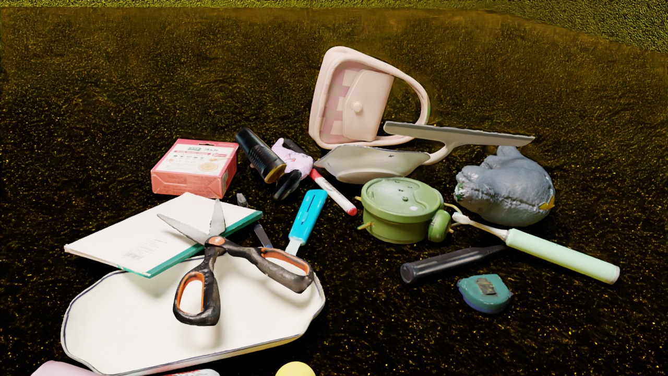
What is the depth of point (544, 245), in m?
0.641
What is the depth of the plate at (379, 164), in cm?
78.7
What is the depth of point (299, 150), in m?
0.892
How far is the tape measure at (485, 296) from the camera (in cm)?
58.6
